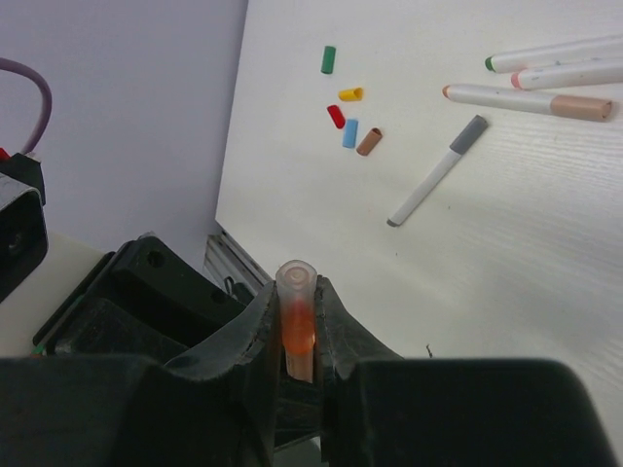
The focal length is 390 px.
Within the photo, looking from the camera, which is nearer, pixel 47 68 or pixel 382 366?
pixel 382 366

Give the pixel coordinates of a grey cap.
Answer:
[469, 134]

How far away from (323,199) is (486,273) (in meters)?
0.23

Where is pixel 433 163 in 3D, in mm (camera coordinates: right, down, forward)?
(104, -62, 331)

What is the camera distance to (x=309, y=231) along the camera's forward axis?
0.49 m

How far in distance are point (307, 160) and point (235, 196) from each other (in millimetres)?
248

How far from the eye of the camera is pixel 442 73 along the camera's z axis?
0.32 meters

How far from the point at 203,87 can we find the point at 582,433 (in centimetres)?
77.6

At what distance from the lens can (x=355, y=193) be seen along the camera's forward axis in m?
0.42

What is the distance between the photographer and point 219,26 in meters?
0.69

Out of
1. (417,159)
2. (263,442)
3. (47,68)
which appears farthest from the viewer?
(47,68)

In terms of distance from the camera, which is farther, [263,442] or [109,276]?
[109,276]

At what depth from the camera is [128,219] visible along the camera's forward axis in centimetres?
72.5

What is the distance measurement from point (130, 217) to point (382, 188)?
0.54m

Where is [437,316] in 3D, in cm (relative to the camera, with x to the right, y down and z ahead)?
(10.4, 6.8, 32.2)

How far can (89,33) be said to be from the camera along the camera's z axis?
0.60 meters

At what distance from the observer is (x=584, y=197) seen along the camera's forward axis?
23.3cm

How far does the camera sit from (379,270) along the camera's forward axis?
0.38 m
